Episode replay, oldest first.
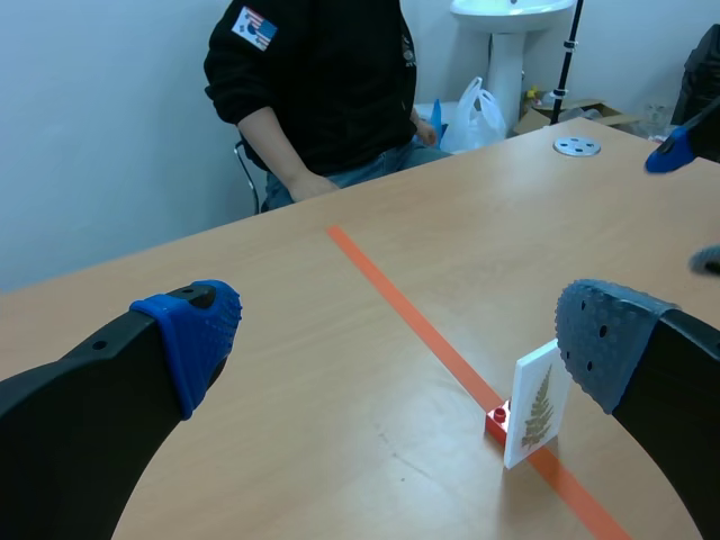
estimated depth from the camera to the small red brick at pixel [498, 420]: 34.5 centimeters.
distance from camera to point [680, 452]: 8.2 centimeters.
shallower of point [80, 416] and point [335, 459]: Point [80, 416].
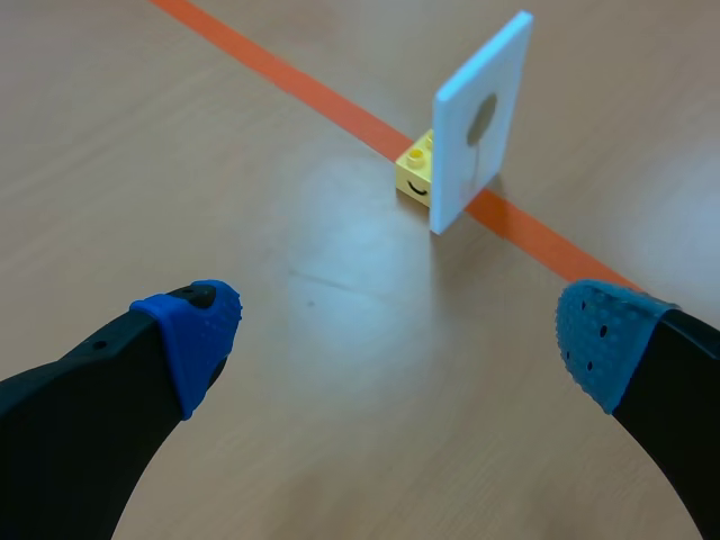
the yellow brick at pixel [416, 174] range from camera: 20.8 centimeters.
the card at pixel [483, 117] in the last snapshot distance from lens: 17.5 centimeters.
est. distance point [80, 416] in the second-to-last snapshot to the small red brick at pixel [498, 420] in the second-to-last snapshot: 32.7 centimeters.
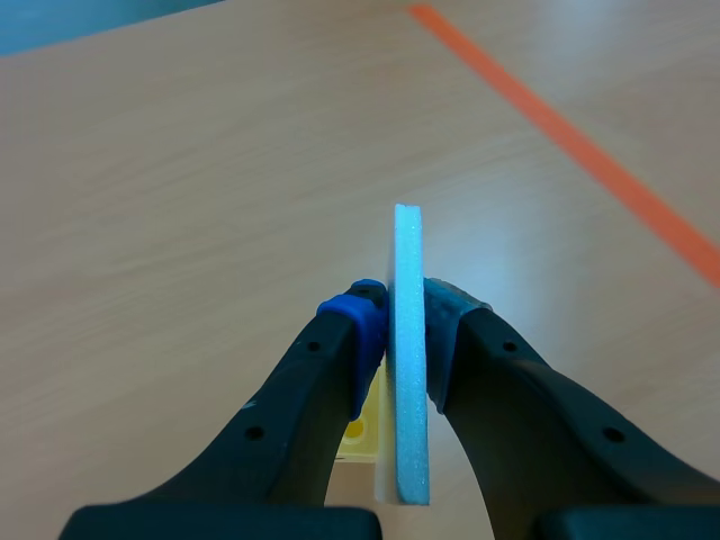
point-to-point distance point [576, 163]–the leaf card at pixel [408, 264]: 19.4 centimeters.
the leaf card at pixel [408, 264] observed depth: 10.7 centimeters.
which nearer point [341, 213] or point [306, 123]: Point [341, 213].
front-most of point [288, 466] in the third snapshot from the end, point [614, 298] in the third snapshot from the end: Point [614, 298] in the third snapshot from the end.
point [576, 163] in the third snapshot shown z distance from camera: 25.3 centimeters.
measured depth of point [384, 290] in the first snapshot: 49.6 centimeters.
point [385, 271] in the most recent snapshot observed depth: 21.6 centimeters.
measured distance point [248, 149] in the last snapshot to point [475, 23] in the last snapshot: 21.3 centimeters.
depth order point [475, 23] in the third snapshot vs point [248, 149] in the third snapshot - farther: Point [475, 23] in the third snapshot.
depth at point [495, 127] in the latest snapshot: 27.3 centimeters.
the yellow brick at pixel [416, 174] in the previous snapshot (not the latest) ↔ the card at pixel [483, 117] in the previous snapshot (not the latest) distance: 4.3 centimeters.
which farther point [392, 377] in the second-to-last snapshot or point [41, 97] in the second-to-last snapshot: Point [41, 97] in the second-to-last snapshot.
